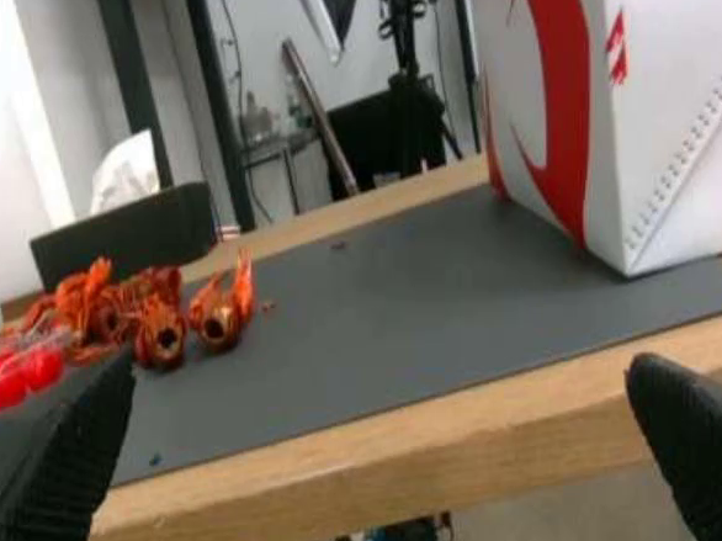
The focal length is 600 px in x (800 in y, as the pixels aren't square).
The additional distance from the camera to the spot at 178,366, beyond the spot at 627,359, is 158 millimetres.
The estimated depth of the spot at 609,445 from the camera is 203 millimetres.
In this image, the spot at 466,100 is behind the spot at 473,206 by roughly 2104 millimetres.
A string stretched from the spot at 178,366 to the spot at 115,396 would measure 283 millimetres.
